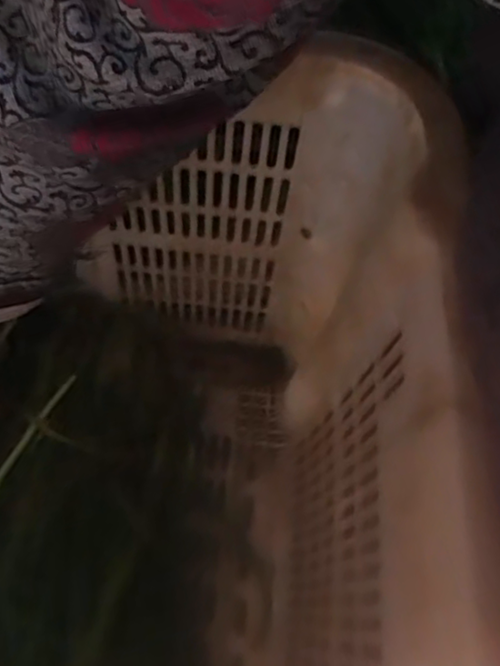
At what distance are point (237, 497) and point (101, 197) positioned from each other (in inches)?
13.49

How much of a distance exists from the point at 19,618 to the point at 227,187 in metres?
0.33

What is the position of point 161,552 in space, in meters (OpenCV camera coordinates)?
(-0.069, 0.159, 0.564)

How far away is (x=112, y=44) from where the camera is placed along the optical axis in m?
0.24

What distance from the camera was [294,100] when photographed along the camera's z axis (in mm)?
364

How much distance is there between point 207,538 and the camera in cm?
58.6

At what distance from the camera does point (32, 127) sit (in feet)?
0.88

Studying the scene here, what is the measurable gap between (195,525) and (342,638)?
193mm

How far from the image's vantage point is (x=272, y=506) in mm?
609

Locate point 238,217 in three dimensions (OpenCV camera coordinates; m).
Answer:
(-0.009, -0.086, 0.477)

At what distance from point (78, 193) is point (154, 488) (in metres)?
0.31

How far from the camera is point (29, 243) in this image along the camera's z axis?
366 millimetres

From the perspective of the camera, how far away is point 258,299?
591 millimetres

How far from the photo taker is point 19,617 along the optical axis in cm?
50.8

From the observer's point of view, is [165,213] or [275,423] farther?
[275,423]

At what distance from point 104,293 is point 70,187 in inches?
11.17

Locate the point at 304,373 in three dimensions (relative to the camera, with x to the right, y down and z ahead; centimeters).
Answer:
(4.3, 2.6, 56.8)

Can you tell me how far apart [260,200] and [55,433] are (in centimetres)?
24.5

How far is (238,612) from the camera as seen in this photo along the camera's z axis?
1.903 feet
